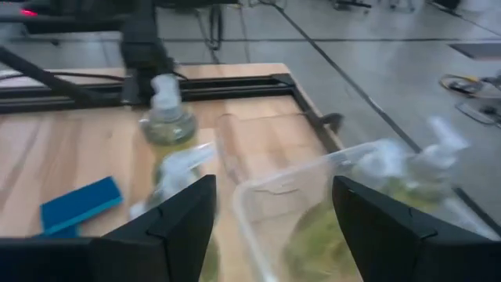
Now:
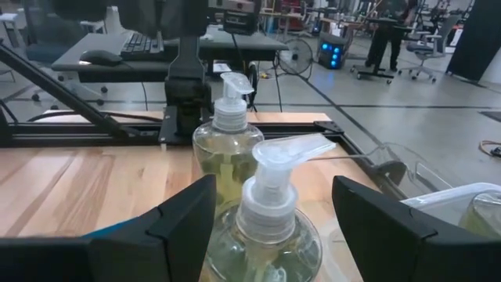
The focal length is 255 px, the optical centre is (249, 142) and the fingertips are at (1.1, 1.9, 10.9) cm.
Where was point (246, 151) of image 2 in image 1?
[185, 135]
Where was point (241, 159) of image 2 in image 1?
[184, 140]
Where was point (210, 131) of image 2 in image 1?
[153, 122]
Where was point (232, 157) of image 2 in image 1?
[175, 141]
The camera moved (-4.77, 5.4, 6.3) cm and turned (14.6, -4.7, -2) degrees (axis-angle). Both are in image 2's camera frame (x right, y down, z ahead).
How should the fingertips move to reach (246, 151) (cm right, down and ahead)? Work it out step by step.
Same point in image 1: (185, 135)
Lens distortion: small
Without the rotation = (185, 135) rotated by (-14.6, 4.7, 2) degrees = (205, 199)
Disparity in y = 199 - 151 = 48 px
Pixels from centre = 199 - 142 = 57 px
Depth = (focal length * move down - pixels from centre * move ahead) / disparity = (255 * 5.4 - 57 * 6.3) / 48 = (1377 - 359.1) / 48 = 1017.9 / 48 = 21.2 cm
Right of the camera = (x - centre x) * depth / focal length = (246 - 249) * 21.2 / 255 = -0.2 cm
Down from the camera = (y - centre y) * depth / focal length = (151 - 142) * 21.2 / 255 = 0.7 cm
Offset = (right, down, depth) - fingertips = (-0.2, 0.7, 21.2) - (1.1, 1.9, 10.9) = (-1.3, -1.2, 10.3) cm
Would the fingertips close on that exact spot? no
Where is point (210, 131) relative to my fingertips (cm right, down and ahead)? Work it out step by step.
Same point in image 1: (153, 122)
Lens distortion: small
Without the rotation = (153, 122) rotated by (-14.6, 4.7, 2) degrees = (175, 184)
Disparity in y = 184 - 131 = 53 px
Pixels from centre = 184 - 142 = 42 px
Depth = (focal length * move down - pixels from centre * move ahead) / disparity = (255 * 5.4 - 42 * 6.3) / 53 = (1377 - 264.6) / 53 = 1112.4 / 53 = 21.0 cm
Right of the camera = (x - centre x) * depth / focal length = (210 - 249) * 21.0 / 255 = -3.2 cm
Down from the camera = (y - centre y) * depth / focal length = (131 - 142) * 21.0 / 255 = -0.9 cm
Offset = (right, down, depth) - fingertips = (-3.2, -0.9, 21.0) - (1.1, 1.9, 10.9) = (-4.3, -2.8, 10.1) cm
Would the fingertips close on that exact spot? no
